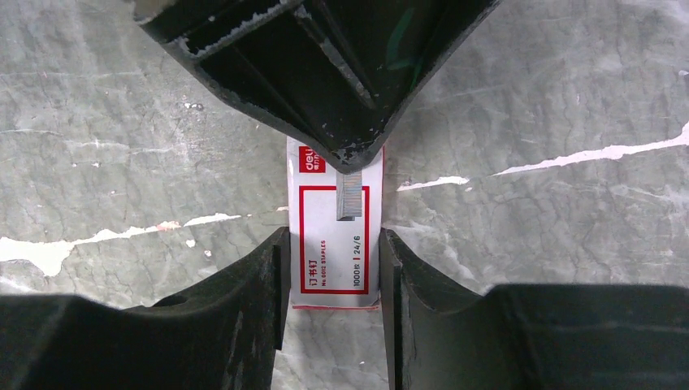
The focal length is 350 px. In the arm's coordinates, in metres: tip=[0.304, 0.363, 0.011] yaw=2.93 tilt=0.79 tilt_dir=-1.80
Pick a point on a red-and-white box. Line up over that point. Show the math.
Red-and-white box: pixel (333, 244)
Spot straight below the gripper: (337, 237)
Gap right in the picture ≈ -0.001 m
Gap up in the picture ≈ 0.000 m
Picture right, in the arm's axes = (cos(yaw), sin(yaw)) = (cos(2.93), sin(2.93)) = (-0.978, 0.210)
Picture up, in the arm's axes = (-sin(yaw), cos(yaw)) = (-0.210, -0.978)
Move = gap right × picture right + gap up × picture up = -0.001 × (-0.978, 0.210) + 0.000 × (-0.210, -0.978) = (0.001, 0.000) m
Target = tip + move = (0.304, 0.363) + (0.001, 0.000) = (0.305, 0.363) m
Distance to move = √(0.001² + 0.000²) = 0.001 m
Already lined up (within 0.02 m)? 0.001 < 0.02, so yes
